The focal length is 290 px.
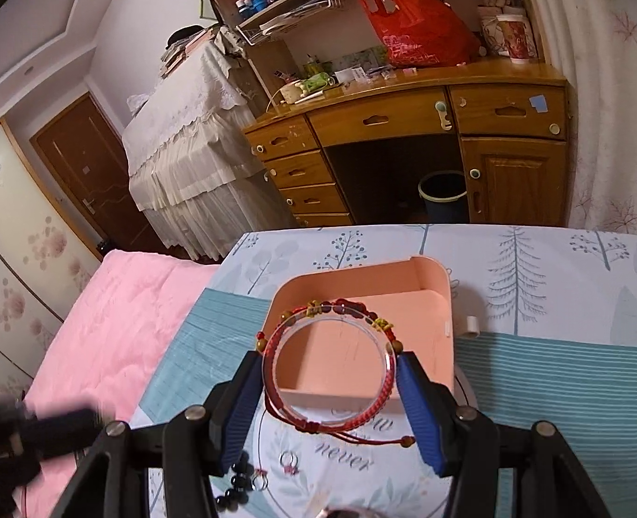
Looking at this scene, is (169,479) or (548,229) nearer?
(169,479)

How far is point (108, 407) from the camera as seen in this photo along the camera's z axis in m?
0.552

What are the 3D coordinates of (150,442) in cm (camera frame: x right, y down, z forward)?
(-5.2, 5.4, 6.2)

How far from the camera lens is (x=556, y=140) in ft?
1.726

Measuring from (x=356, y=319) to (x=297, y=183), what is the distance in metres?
1.136

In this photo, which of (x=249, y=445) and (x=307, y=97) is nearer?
(x=249, y=445)

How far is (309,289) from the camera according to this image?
1.007 feet

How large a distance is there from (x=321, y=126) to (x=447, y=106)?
44.0 cm

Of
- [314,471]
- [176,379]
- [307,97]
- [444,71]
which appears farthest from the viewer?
[307,97]

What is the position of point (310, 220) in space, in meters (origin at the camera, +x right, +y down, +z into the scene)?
(-0.038, -0.183, 1.366)

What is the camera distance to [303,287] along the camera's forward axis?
0.306m

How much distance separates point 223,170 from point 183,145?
0.353 metres

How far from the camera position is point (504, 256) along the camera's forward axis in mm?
257

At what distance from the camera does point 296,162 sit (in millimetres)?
1121

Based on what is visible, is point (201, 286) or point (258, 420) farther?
point (201, 286)

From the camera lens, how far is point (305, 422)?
105mm

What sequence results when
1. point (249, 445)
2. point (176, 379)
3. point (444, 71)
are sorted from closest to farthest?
point (249, 445)
point (176, 379)
point (444, 71)

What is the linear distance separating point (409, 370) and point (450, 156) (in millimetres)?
1307

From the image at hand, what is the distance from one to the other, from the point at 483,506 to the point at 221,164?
1350 millimetres

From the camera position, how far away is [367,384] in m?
0.227

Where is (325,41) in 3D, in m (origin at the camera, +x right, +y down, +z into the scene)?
(0.023, -1.072, 1.105)

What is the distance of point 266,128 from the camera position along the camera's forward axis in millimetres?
1045

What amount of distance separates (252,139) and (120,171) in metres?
2.590
